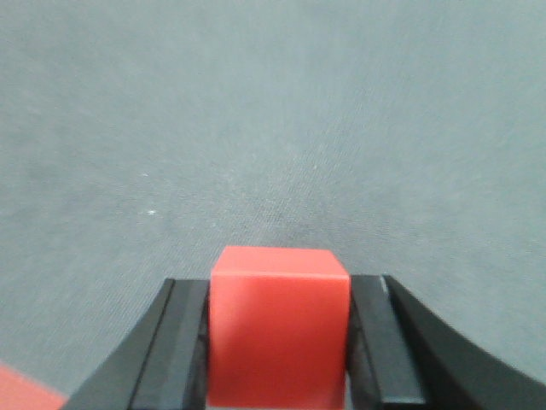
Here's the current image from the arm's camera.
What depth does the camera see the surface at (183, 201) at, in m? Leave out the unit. 0.346
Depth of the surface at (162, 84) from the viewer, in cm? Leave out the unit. 40.7
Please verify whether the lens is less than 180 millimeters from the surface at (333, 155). Nope.
